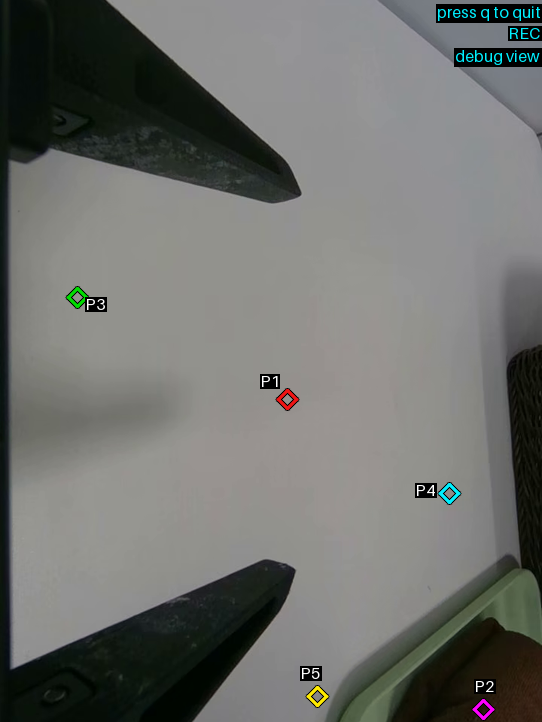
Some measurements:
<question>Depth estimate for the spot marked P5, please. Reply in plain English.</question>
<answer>241 millimeters or so.</answer>
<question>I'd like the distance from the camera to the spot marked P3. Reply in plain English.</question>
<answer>About 171 millimeters from the camera.</answer>
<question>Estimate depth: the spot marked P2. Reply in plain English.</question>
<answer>Approximately 271 millimeters.</answer>
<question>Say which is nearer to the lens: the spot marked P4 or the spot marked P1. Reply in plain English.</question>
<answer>Going with the spot marked P1.</answer>
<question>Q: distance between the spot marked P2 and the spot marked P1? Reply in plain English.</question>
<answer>The distance is about 205 millimeters.</answer>
